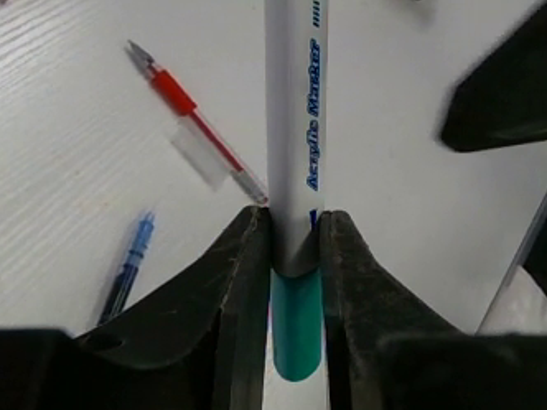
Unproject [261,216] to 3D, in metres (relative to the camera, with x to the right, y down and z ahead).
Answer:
(-0.002, 0.002, 0.136)

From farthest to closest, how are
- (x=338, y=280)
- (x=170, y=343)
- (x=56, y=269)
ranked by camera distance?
(x=56, y=269) > (x=338, y=280) > (x=170, y=343)

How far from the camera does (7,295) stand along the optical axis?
315 mm

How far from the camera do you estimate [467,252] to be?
1.626 feet

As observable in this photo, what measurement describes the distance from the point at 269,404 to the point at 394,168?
19.3 cm

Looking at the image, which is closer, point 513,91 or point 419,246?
point 513,91

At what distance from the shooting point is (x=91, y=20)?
0.367 metres

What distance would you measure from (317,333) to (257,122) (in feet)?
0.894

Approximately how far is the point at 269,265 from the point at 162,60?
27.8 cm

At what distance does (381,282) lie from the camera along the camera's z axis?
3.82 inches

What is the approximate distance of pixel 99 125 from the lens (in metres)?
0.357

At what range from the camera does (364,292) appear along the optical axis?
93 mm

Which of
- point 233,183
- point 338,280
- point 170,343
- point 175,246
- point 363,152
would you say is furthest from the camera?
point 363,152

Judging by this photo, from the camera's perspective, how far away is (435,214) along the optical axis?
485mm

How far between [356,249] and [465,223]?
1.355 feet

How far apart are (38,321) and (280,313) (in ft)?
0.671

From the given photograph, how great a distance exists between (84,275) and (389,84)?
0.273m

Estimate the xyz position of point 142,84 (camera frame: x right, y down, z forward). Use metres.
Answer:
(-0.075, -0.070, 0.376)

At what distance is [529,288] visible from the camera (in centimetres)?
52.0

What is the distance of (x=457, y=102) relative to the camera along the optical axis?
11.0 cm

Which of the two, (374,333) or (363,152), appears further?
(363,152)

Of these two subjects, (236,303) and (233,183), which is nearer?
(236,303)

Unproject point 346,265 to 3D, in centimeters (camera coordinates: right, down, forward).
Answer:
(1.2, 1.0, 10.5)
